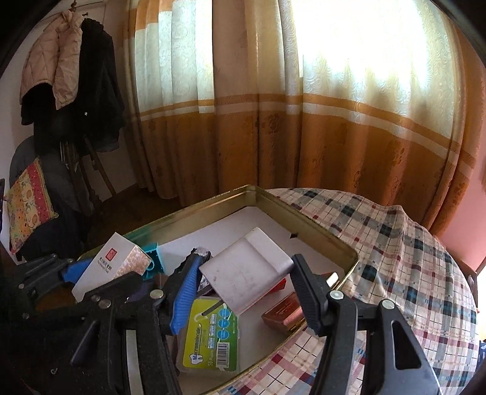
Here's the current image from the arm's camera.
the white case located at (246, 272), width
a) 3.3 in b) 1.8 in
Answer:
b) 1.8 in
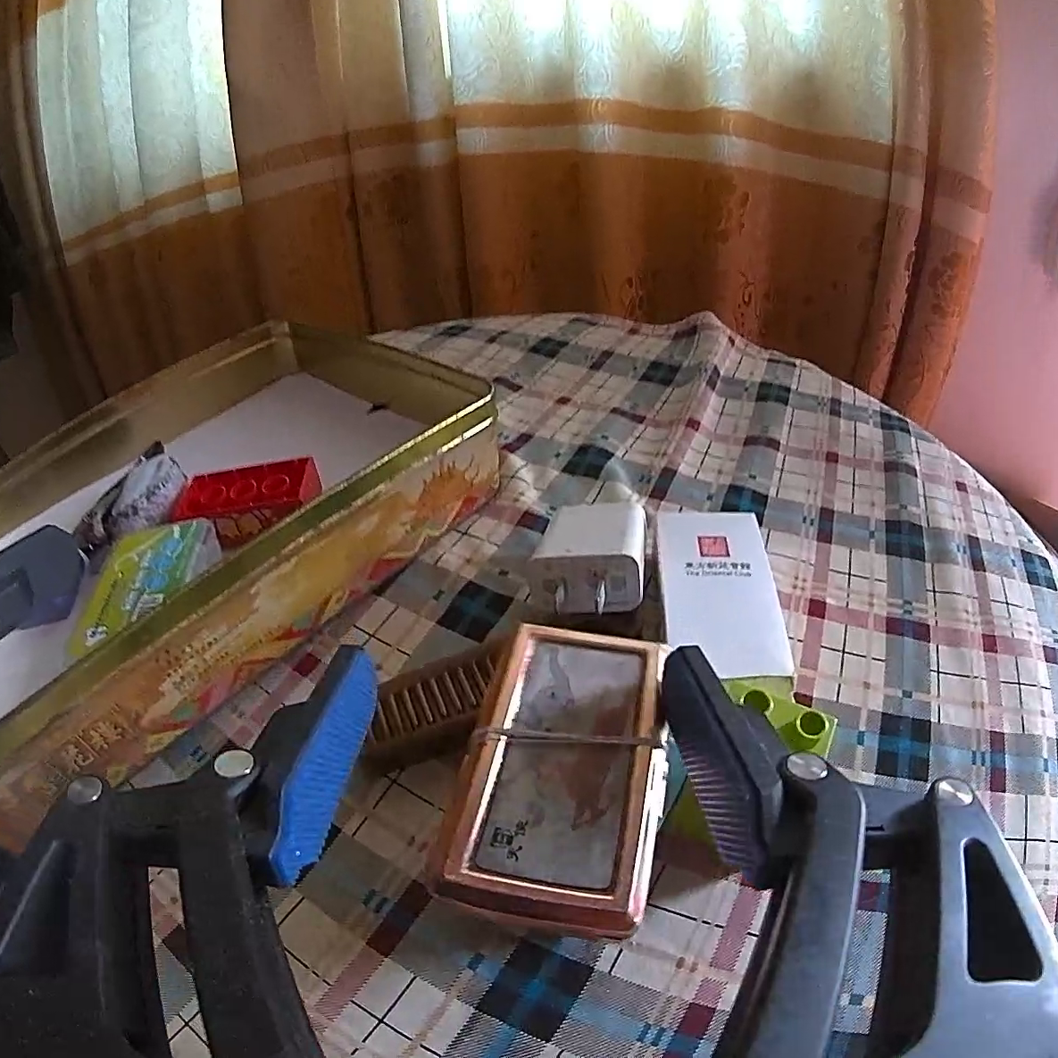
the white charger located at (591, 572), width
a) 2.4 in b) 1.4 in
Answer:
b) 1.4 in
